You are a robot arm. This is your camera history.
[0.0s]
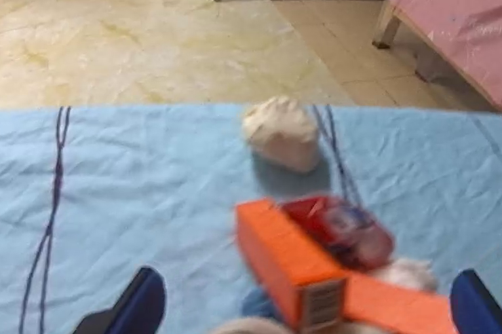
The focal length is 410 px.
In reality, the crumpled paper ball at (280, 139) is 56mm wide.
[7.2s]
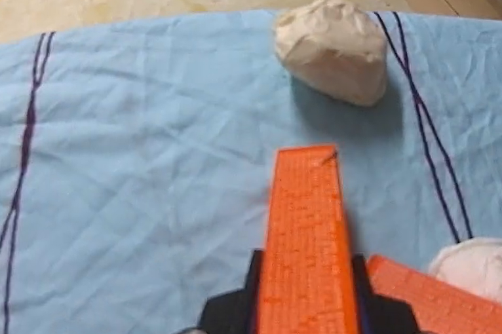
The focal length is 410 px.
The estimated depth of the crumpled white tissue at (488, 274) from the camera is 136mm.
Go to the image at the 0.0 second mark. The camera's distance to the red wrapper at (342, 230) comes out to 206mm.
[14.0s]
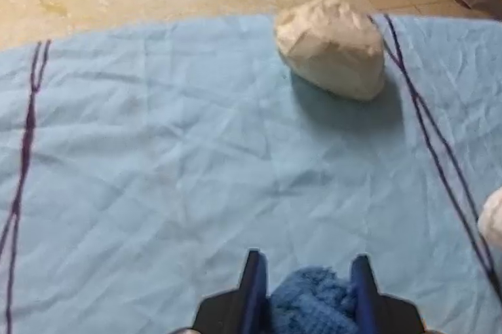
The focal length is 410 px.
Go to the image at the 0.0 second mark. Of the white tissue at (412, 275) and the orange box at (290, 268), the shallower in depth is the orange box.
